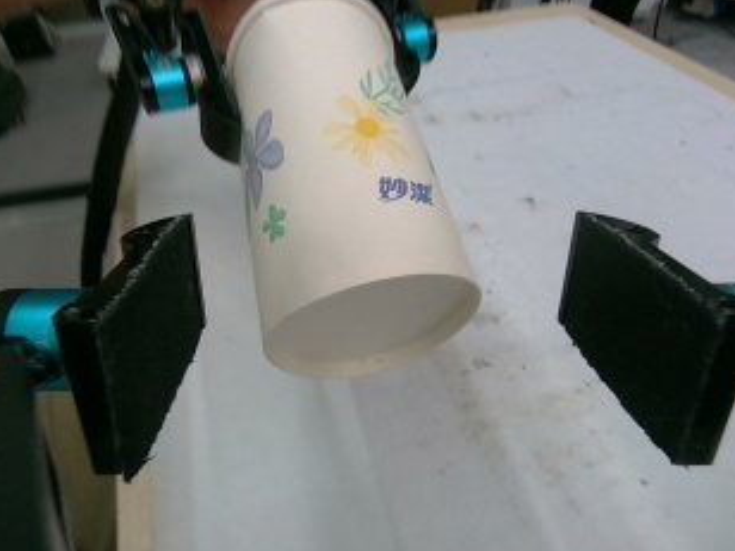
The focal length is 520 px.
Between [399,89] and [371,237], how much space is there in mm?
48

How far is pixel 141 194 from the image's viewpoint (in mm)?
364

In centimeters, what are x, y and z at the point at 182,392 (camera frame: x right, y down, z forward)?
(-9.0, 5.7, 24.8)

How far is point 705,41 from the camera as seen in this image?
2.29 m

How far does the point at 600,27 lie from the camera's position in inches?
23.29

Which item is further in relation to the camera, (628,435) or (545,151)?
(545,151)

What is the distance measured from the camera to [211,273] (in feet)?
1.01

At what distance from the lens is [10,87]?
37.7 cm

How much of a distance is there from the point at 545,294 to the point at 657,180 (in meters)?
0.15

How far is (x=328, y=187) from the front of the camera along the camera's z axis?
0.377ft

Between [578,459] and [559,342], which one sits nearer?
[578,459]

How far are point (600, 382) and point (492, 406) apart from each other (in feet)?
0.18

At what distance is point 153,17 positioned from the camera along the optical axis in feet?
0.48

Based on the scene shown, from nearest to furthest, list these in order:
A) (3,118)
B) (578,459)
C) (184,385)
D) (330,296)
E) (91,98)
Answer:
(330,296) < (578,459) < (184,385) < (3,118) < (91,98)

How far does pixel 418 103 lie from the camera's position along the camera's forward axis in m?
0.46

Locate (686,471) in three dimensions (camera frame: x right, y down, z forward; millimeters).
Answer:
(134, 83, 225)

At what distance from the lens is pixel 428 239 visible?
0.374 feet

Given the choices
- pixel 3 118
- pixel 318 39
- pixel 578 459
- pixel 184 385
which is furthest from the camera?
pixel 3 118

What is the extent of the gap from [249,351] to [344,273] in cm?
17.3

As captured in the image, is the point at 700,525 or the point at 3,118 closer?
the point at 700,525

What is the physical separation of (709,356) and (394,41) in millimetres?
127

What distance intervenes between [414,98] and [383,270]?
0.39 metres

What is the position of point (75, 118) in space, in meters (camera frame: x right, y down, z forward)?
(-0.966, -0.521, 1.655)
